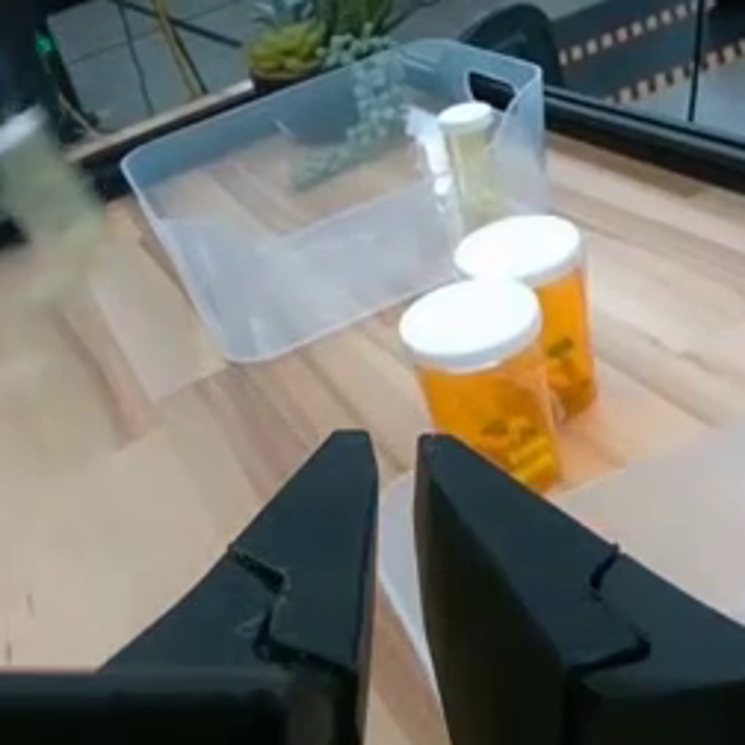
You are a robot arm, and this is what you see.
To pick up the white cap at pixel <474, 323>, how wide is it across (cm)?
4.4
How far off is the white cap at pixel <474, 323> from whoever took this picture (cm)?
30.2
